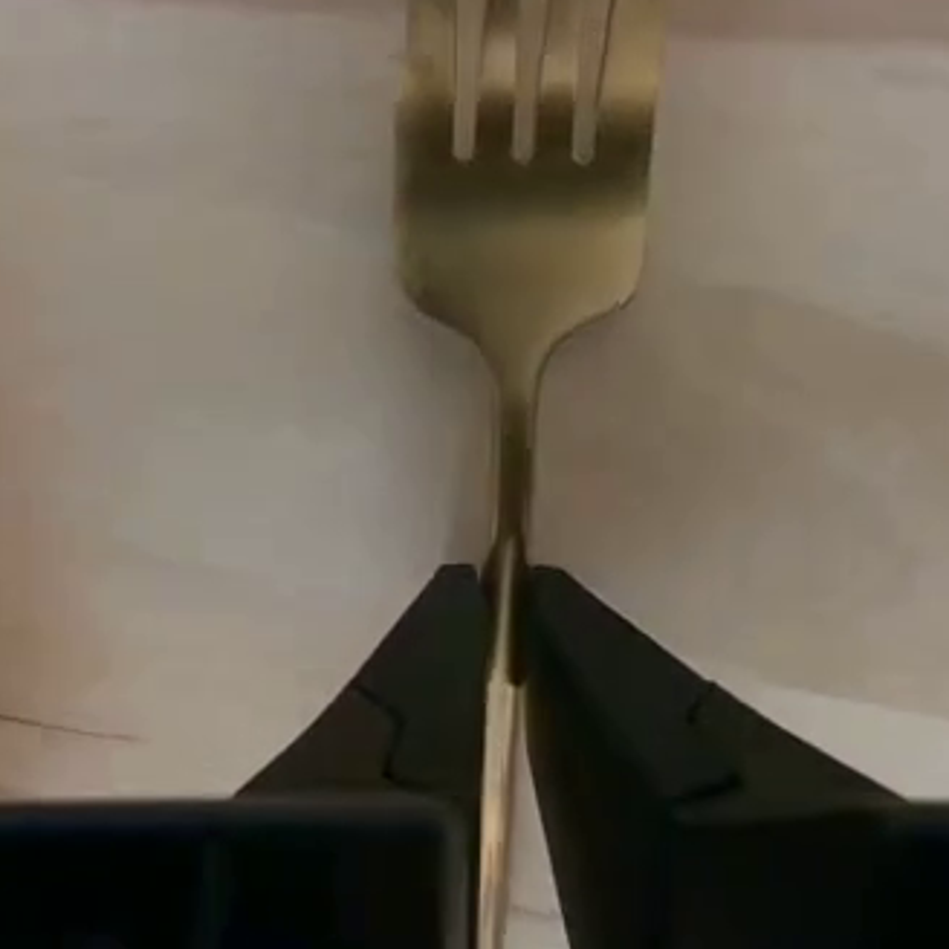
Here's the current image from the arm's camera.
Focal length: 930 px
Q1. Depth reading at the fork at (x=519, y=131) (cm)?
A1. 9.2

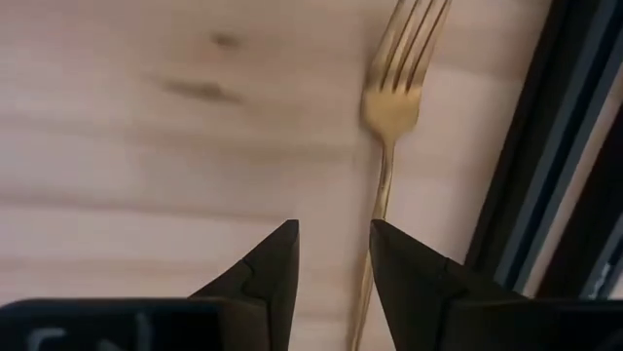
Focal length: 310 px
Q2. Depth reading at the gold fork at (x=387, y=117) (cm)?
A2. 13.3

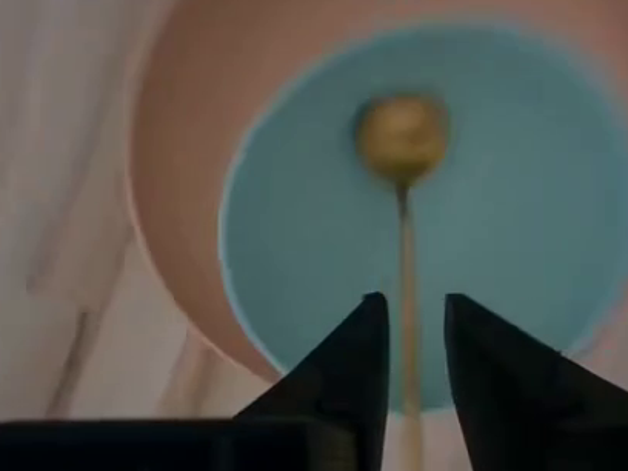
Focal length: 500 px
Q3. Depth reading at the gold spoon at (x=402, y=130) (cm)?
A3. 19.4

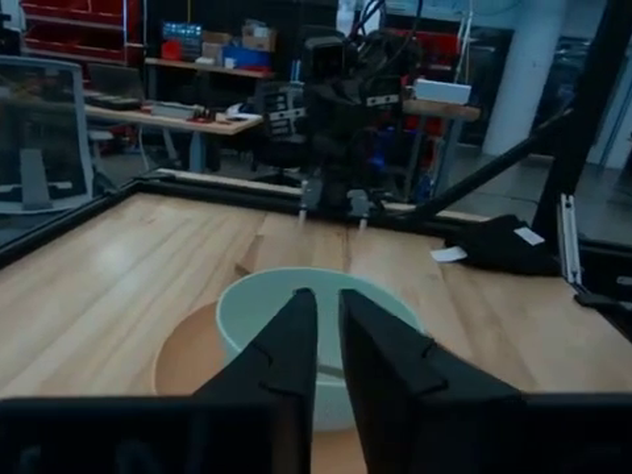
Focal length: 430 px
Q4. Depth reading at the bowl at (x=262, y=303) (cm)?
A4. 35.8

